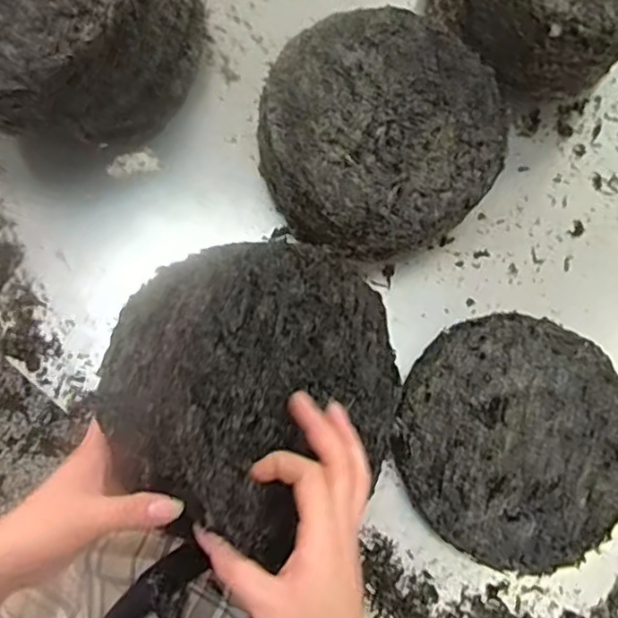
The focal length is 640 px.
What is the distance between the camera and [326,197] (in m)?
0.501

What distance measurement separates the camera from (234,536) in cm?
35.5

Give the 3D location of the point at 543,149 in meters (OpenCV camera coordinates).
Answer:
(0.227, -0.155, 0.617)

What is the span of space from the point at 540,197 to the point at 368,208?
20.2 centimetres

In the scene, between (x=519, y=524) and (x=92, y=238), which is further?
(x=92, y=238)

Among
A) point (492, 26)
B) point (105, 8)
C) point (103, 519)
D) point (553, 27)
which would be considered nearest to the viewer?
point (103, 519)

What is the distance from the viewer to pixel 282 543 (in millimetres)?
376

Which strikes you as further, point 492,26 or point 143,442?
point 492,26

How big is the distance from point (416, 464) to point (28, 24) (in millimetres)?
439

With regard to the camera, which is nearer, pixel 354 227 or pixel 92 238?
pixel 354 227

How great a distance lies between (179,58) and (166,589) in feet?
1.471

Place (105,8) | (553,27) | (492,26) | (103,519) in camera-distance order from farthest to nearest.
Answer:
(492,26) > (553,27) > (105,8) > (103,519)

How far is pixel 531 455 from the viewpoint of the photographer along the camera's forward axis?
0.514 metres

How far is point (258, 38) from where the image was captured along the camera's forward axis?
0.634 meters

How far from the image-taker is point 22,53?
1.478ft

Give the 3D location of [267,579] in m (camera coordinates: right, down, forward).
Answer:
(-0.023, 0.151, 0.355)

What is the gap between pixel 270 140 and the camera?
20.18 inches

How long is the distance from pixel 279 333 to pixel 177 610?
0.746ft

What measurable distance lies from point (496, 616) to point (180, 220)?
0.433 metres

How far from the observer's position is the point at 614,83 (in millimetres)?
636

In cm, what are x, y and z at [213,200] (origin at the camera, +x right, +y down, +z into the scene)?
(-8.9, -10.2, 59.4)

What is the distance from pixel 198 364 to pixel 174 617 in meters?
0.222

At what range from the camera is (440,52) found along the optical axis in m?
0.545
